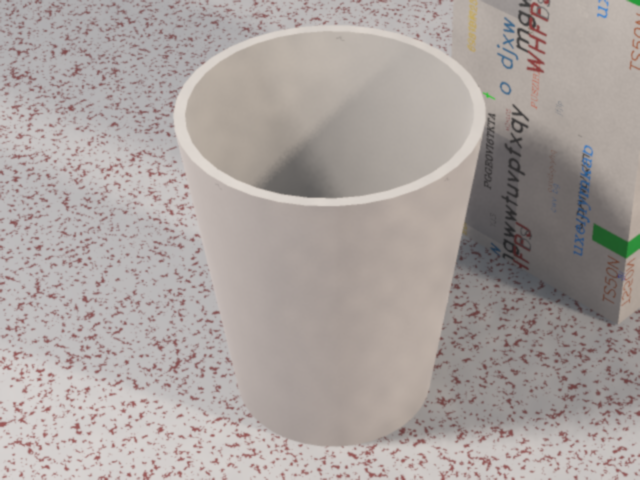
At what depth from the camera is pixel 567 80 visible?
486mm

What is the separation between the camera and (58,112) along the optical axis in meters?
0.613

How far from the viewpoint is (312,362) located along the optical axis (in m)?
0.458

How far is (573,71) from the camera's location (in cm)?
48.3

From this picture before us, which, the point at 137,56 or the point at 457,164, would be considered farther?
the point at 137,56

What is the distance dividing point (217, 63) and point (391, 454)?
0.391ft

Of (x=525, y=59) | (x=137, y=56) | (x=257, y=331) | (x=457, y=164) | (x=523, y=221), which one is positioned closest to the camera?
(x=457, y=164)

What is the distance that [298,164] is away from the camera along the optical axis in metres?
0.494

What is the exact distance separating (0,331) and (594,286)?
0.181 metres

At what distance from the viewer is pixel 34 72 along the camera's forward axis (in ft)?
2.076

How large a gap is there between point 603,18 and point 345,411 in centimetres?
12.8

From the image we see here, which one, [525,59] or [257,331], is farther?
[525,59]

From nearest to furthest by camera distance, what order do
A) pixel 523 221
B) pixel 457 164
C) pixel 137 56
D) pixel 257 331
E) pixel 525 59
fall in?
pixel 457 164
pixel 257 331
pixel 525 59
pixel 523 221
pixel 137 56

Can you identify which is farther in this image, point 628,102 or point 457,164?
point 628,102

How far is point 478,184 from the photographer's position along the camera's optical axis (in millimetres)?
537

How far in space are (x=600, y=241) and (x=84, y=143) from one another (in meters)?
0.191

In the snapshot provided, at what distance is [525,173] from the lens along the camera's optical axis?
51.8cm

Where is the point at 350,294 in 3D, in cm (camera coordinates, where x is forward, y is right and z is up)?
(43.8, 0.8, -1.4)

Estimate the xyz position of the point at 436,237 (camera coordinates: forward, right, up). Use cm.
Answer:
(43.8, 3.0, 0.1)

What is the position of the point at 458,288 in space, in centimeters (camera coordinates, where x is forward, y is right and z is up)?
(53.6, 4.3, -1.5)

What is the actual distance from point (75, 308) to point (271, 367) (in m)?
0.091

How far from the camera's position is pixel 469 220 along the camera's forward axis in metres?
0.549

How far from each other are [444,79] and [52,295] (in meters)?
0.151
